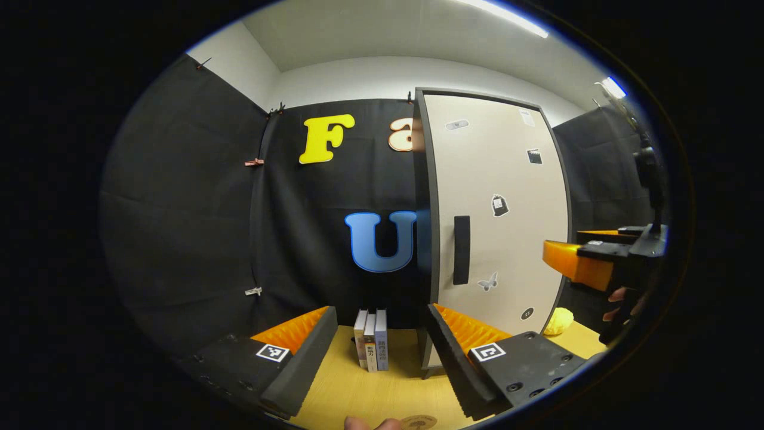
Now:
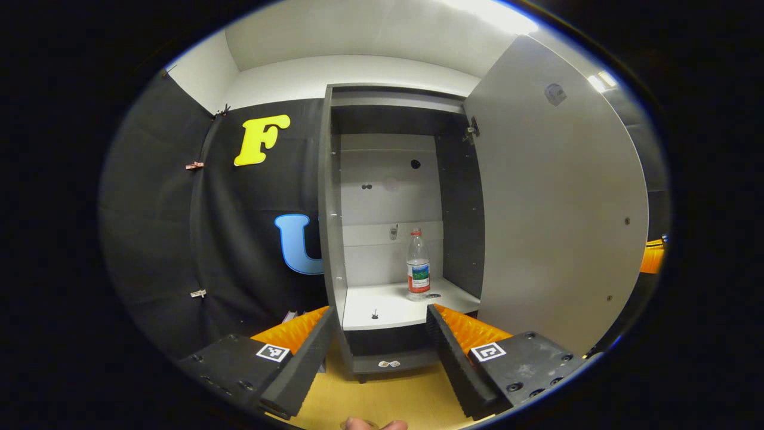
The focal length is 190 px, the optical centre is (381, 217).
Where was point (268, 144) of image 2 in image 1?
[335, 143]
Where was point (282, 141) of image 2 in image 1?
[348, 141]
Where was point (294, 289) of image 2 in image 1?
[362, 287]
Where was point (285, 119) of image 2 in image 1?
[349, 119]
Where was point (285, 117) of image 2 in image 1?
[349, 116]
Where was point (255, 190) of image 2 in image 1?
[324, 188]
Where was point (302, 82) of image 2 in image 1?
[356, 83]
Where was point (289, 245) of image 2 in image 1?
[359, 244]
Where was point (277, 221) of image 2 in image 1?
[347, 219]
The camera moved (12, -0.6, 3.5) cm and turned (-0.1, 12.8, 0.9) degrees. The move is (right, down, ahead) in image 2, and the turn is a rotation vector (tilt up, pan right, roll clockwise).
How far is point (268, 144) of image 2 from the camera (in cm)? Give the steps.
Match in image 1: (335, 143)
Lens distortion: too large to triangulate
Depth by eye ≈ 71.2 cm
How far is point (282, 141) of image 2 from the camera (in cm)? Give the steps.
Match in image 1: (348, 141)
Lens distortion: too large to triangulate
Depth by eye ≈ 72.9 cm
